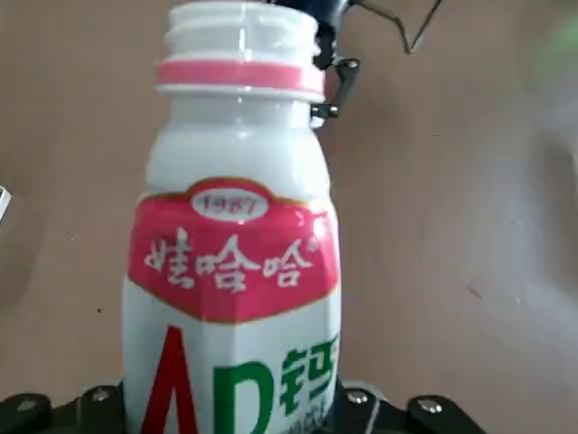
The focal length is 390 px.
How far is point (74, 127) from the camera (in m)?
0.395
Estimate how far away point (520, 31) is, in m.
0.622
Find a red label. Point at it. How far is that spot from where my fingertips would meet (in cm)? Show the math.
Where the fingertips would meet: at (238, 356), depth ≈ 15.6 cm
Red label: at (227, 252), depth ≈ 7.3 cm
Ahead = object depth - fingertip depth = 7.3 - 15.6 = -8.3 cm
Right of the fingertips ≈ 0.2 cm
Down from the fingertips ≈ -4.7 cm
Total distance = sqrt(ahead^2 + right^2 + down^2) = sqrt((-8.3)^2 + 0.2^2 + (-4.7)^2) = 9.5 cm
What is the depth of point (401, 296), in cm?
41.5
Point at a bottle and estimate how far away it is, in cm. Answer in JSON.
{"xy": [231, 284], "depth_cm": 7.4}
